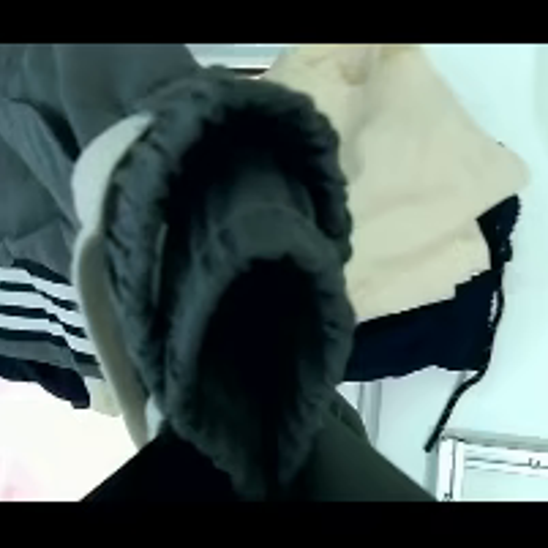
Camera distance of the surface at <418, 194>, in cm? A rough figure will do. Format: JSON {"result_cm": 53}
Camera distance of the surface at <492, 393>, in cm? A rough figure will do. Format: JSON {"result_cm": 56}
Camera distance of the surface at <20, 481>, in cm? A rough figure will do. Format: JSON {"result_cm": 62}
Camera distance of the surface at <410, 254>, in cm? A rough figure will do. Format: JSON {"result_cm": 53}
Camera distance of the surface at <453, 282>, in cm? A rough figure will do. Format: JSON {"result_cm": 54}
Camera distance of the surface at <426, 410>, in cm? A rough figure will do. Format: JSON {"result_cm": 57}
